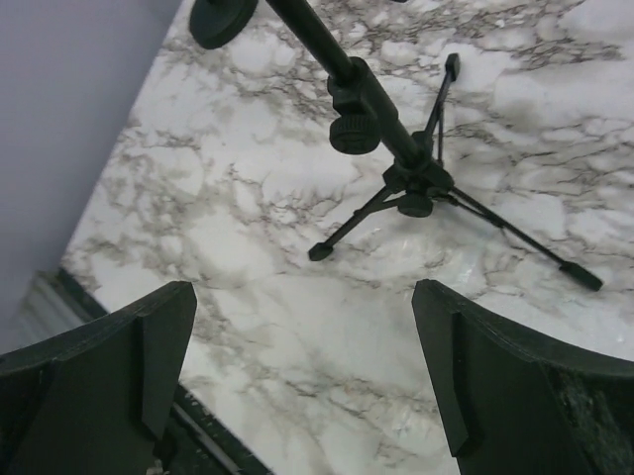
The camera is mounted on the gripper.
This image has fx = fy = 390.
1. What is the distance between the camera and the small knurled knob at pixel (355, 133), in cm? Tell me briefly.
The distance between the lens and the small knurled knob at pixel (355, 133) is 16.2 cm.
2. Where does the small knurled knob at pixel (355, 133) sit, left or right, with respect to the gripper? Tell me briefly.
In this image, the small knurled knob at pixel (355, 133) sits on the gripper's right.
